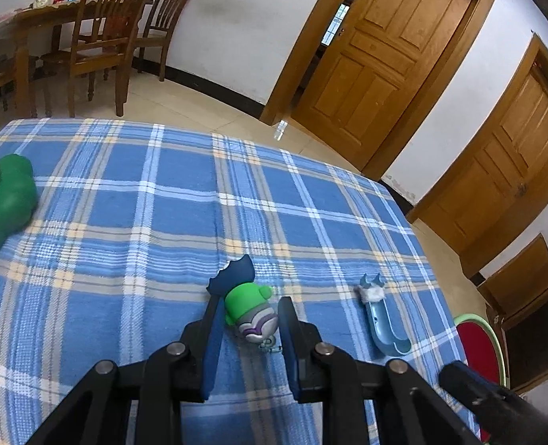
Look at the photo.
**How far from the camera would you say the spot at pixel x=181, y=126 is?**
1.303 metres

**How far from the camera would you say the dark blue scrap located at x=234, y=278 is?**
0.121 metres

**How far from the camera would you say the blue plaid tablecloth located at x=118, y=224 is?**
0.140 metres

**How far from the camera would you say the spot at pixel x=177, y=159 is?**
0.208 metres

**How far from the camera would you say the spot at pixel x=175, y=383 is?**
0.059 metres

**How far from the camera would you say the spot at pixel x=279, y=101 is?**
1.636 metres

